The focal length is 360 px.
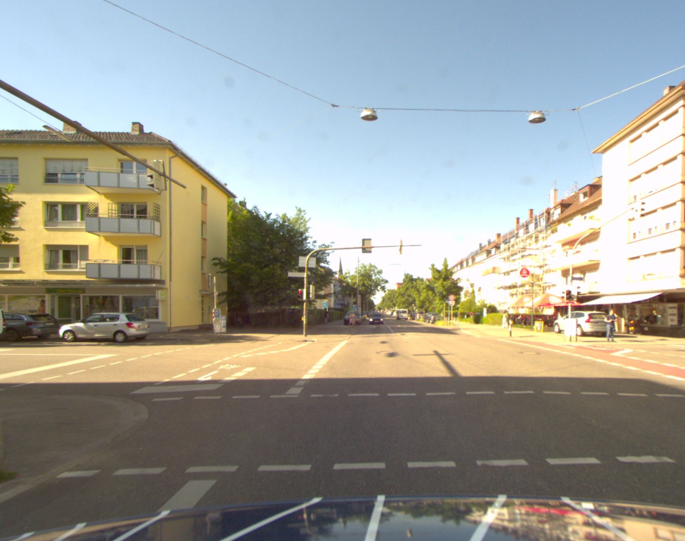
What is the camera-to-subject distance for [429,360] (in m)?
11.2

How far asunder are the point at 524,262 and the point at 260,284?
3181 cm

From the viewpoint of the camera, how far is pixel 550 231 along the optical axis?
128 ft

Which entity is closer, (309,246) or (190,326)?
(190,326)

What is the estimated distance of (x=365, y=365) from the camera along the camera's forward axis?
10.4 meters

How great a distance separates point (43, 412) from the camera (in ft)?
21.6

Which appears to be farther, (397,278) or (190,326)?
(397,278)

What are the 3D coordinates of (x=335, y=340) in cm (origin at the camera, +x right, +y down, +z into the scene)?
(-30, 403, 2039)

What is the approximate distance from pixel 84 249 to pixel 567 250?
3947 cm

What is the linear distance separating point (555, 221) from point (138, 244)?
128 ft

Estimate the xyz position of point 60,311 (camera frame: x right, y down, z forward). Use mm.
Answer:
(-18394, 2895, 25785)

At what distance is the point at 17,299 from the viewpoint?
83.1 feet

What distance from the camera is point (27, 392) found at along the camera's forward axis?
8.27 meters

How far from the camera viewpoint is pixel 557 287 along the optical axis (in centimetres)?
3478

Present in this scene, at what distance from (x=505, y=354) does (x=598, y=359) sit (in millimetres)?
3142

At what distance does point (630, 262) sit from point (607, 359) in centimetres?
1695

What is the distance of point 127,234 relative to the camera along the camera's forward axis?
24.2 metres

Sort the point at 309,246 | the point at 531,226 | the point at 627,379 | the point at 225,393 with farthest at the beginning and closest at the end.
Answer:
the point at 531,226
the point at 309,246
the point at 627,379
the point at 225,393

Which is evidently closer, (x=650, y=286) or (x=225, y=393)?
(x=225, y=393)

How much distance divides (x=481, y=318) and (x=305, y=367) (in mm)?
33718

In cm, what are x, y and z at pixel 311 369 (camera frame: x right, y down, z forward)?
(-81, 279, 994)

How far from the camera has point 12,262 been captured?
25904 mm

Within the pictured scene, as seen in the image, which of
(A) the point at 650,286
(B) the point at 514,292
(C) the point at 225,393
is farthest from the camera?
(B) the point at 514,292
